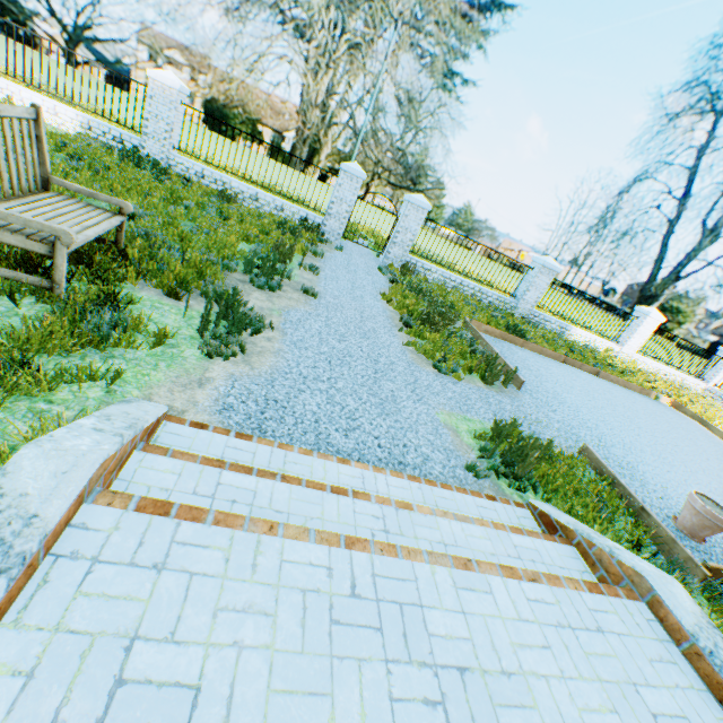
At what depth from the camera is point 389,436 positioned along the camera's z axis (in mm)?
3746

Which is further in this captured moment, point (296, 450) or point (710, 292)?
point (710, 292)

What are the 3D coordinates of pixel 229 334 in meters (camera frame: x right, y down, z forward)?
(-1.45, -0.29, 4.00)

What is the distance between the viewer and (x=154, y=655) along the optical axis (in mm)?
1157

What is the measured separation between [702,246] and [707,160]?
38.4ft

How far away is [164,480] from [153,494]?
0.10 m

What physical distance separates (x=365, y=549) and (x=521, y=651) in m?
0.84

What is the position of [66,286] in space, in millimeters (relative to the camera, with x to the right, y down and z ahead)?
(-2822, -718, 3453)

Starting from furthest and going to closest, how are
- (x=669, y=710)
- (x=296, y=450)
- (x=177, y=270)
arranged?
1. (x=177, y=270)
2. (x=296, y=450)
3. (x=669, y=710)

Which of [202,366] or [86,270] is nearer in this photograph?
[202,366]

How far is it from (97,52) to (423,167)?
1824 inches

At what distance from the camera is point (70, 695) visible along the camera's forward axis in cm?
102

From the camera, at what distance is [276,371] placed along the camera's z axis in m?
3.99

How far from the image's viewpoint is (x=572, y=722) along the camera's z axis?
1505mm

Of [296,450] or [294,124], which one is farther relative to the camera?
[294,124]

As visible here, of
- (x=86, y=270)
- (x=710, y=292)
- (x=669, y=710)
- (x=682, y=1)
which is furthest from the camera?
(x=710, y=292)

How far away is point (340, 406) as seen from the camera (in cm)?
386

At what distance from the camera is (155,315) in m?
3.99

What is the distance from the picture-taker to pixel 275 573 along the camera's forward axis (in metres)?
1.53

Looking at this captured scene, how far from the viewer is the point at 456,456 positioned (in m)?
4.01

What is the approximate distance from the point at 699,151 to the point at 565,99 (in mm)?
19652

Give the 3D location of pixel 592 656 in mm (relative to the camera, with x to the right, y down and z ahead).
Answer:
(1160, 1483, 1814)

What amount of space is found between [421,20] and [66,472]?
226 feet
